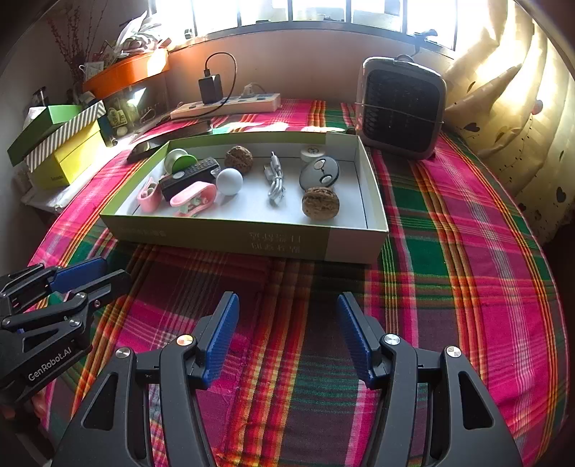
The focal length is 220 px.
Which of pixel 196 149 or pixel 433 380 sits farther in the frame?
pixel 196 149

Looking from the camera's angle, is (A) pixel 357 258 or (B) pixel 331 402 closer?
(B) pixel 331 402

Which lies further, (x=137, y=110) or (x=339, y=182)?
(x=137, y=110)

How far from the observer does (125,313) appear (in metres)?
0.132

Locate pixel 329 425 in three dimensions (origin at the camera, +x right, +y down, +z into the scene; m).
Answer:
(0.024, 0.100, 0.087)

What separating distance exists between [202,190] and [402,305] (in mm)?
185

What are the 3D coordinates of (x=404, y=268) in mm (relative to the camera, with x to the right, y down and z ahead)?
(90, 21, 150)

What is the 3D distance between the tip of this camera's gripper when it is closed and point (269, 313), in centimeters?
1.6

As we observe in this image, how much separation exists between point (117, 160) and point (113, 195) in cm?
14.6

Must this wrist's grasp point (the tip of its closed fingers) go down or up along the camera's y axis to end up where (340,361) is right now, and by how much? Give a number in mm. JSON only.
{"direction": "down", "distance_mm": 34}

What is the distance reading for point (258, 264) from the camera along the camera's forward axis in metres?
0.159

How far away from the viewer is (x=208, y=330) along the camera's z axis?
0.081 m

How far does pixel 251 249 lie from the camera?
0.157m

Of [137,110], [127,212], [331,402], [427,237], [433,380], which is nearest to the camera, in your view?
[433,380]

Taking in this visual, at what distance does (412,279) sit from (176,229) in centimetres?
18.0

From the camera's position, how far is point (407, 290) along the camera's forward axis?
13.8 centimetres

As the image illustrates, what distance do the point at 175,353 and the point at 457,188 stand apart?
0.324 meters

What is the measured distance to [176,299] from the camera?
0.463 ft

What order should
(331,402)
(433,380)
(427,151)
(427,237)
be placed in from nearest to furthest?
(433,380) → (331,402) → (427,237) → (427,151)

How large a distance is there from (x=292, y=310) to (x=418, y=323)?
8.6 cm

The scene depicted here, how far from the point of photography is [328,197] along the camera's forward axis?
0.551 ft

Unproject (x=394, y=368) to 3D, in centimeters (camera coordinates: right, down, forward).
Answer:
(3.7, 4.4, 6.0)

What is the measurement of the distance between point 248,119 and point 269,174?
0.227m

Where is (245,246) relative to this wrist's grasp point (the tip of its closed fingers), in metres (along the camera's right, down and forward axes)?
(-0.029, -0.033, 0.026)

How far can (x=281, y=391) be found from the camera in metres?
0.103

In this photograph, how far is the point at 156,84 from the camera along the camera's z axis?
17.27 inches

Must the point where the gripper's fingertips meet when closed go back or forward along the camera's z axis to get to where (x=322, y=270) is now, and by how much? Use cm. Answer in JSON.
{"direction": "forward", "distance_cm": 2.4}
